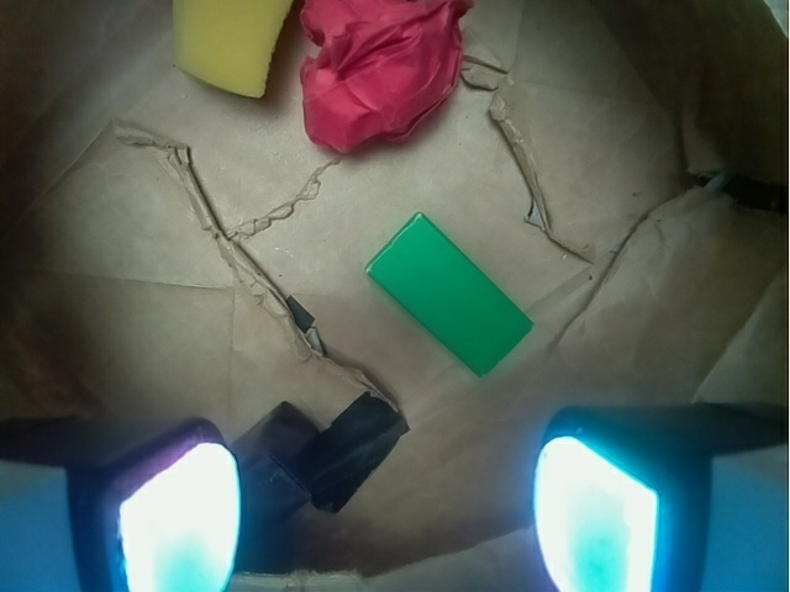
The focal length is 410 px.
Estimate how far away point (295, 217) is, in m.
0.154
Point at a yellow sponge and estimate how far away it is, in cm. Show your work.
Pixel: (235, 37)
Edges: (173, 49), (274, 49)
Apparent span = 274 − 173 = 101 px
Physical span ≈ 3.1 cm
Distance from the camera = focal length × physical span / apparent span = 410 × 3.1 / 101 = 12.6 cm
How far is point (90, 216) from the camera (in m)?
0.150
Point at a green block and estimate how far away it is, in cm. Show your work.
Pixel: (449, 294)
Edges: (391, 240), (507, 353)
Apparent span = √((507 − 391)² + (353 − 240)²) = 162 px
Physical span ≈ 6.1 cm
Distance from the camera = focal length × physical span / apparent span = 410 × 6.1 / 162 = 15.4 cm
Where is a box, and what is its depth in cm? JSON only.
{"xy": [273, 460], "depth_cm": 12.9}
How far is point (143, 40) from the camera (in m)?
0.135
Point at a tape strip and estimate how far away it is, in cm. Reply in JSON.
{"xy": [361, 442], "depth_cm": 16.7}
